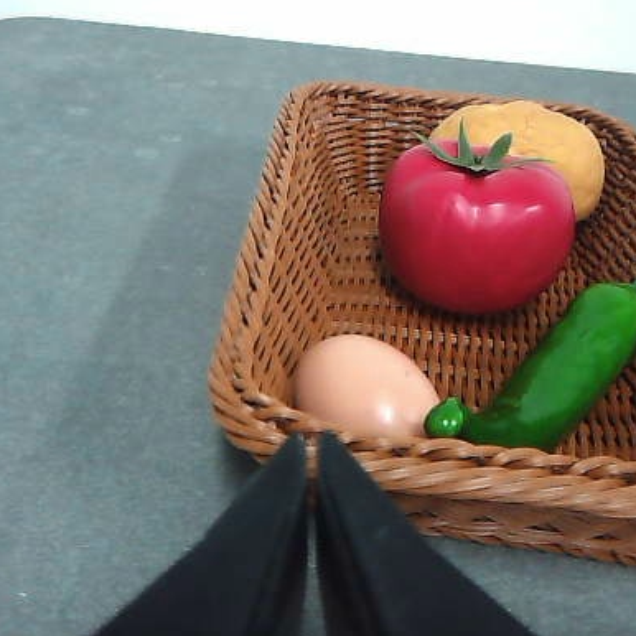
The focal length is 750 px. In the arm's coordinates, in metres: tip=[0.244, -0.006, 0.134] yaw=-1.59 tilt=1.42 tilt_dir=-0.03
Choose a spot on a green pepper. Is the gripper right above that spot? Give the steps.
Green pepper: at (564, 364)
Where the gripper would land: below the picture
Offset right in the picture ≈ 0.097 m
Offset up in the picture ≈ 0.131 m
Picture right, in the arm's axes = (cos(yaw), sin(yaw)) = (cos(-1.59), sin(-1.59)) = (-0.019, -1.000)
Picture up, in the arm's axes = (-sin(yaw), cos(yaw)) = (1.000, -0.019)
Move = offset right × picture right + offset up × picture up = 0.097 × (-0.019, -1.000) + 0.131 × (1.000, -0.019) = (0.129, -0.099) m
Goal = tip + move = (0.244, -0.006) + (0.129, -0.099) = (0.373, -0.105) m
Length of the move = √(0.129² + (-0.099)²) = 0.163 m
Lined up (within 0.02 m)? 0.163 ≥ 0.02, so no
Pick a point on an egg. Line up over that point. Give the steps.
Egg: at (363, 388)
Where the gripper would land: below the picture
Offset right in the picture ≈ 0.020 m
Offset up in the picture ≈ 0.099 m
Picture right, in the arm's axes = (cos(yaw), sin(yaw)) = (cos(-1.59), sin(-1.59)) = (-0.019, -1.000)
Picture up, in the arm's axes = (-sin(yaw), cos(yaw)) = (1.000, -0.019)
Move = offset right × picture right + offset up × picture up = 0.020 × (-0.019, -1.000) + 0.099 × (1.000, -0.019) = (0.099, -0.022) m
Goal = tip + move = (0.244, -0.006) + (0.099, -0.022) = (0.343, -0.028) m
Length of the move = √(0.099² + (-0.022)²) = 0.101 m
Lined up before moving (within 0.02 m)? 0.101 ≥ 0.02, so no
